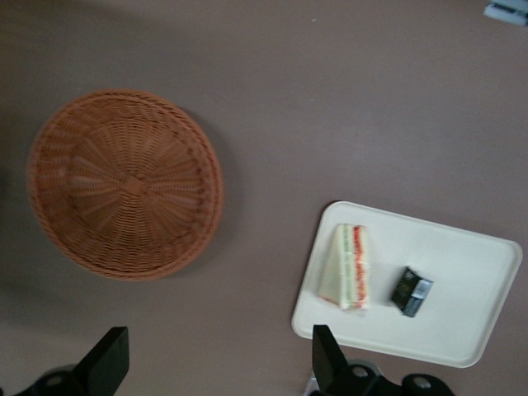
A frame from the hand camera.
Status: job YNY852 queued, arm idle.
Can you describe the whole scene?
A round woven basket sits empty on the left of a plain greyish-brown surface. On the right is a white tray holding a wedge-shaped sandwich and a small black packet. Dark gripper parts show along the bottom edge.
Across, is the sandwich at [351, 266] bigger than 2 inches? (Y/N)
Y
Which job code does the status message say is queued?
YNY852
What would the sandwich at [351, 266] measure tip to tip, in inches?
5.7 inches
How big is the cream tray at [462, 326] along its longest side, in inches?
15.1 inches
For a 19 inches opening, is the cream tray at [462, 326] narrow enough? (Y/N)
Y
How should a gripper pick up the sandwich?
Grip it gently by its sides so the soft bread and filling aren't squashed.
